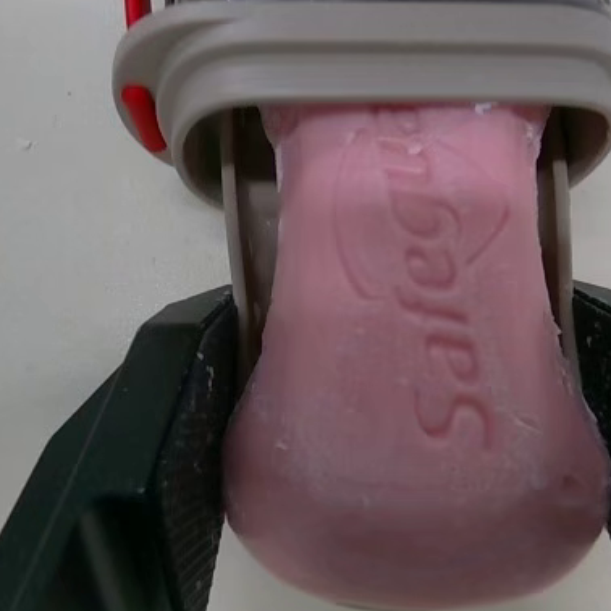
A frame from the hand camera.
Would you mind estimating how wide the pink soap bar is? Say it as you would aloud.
four centimetres
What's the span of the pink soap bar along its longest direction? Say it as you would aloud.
six centimetres
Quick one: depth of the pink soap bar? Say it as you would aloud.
seven centimetres
